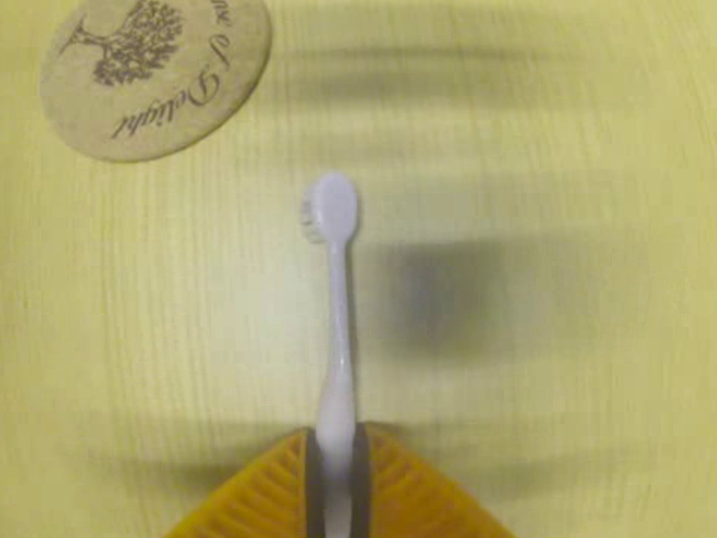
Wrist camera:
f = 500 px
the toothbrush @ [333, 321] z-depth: 14.6 cm
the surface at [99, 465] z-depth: 14.6 cm
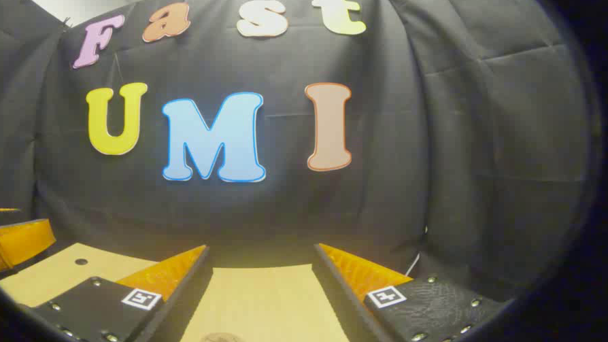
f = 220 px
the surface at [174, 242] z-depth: 62.3 cm
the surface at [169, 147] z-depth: 58.9 cm
